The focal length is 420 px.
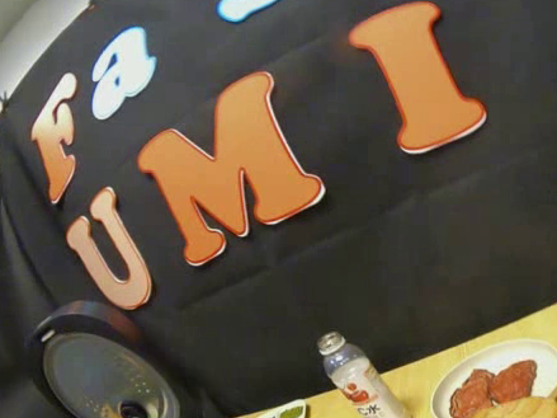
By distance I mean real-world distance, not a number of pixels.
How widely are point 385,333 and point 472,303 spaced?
7.46 inches

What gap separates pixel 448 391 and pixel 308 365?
382mm

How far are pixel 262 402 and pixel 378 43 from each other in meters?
0.912

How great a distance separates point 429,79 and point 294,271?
0.474 meters

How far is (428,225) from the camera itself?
68.7 centimetres

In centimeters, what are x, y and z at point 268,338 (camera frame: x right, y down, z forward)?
(-4.0, 30.5, 85.2)

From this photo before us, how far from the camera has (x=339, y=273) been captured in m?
0.763

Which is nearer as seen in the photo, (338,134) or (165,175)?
(338,134)

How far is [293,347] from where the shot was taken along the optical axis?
0.832 metres

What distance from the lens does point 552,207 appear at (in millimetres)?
590

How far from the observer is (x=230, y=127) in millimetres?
797

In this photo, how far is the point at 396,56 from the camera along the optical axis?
66.7cm

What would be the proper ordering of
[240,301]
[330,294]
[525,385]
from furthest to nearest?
1. [240,301]
2. [330,294]
3. [525,385]

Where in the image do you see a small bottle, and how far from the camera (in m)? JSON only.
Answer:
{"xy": [363, 388], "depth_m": 0.493}

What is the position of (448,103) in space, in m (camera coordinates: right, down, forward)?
(0.279, -0.213, 0.642)

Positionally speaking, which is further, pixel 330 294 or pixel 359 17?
pixel 330 294

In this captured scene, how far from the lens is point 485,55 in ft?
1.980

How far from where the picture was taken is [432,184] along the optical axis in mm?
674
